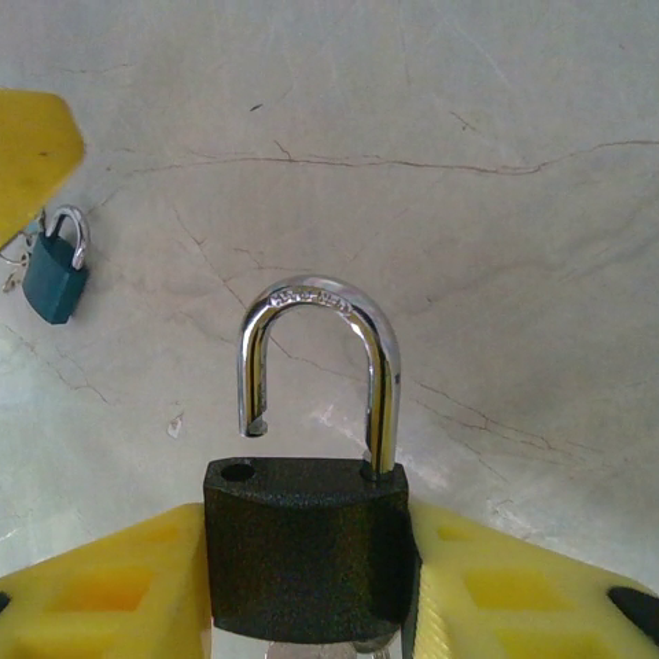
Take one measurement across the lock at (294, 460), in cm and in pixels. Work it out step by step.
True span ≈ 3.0 cm
Edge pixels: (209, 464), (393, 457)
Apparent span = √((393 − 209)² + (464 − 457)²) = 184 px
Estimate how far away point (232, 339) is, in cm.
15.7
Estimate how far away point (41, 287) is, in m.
0.19
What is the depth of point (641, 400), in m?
0.10
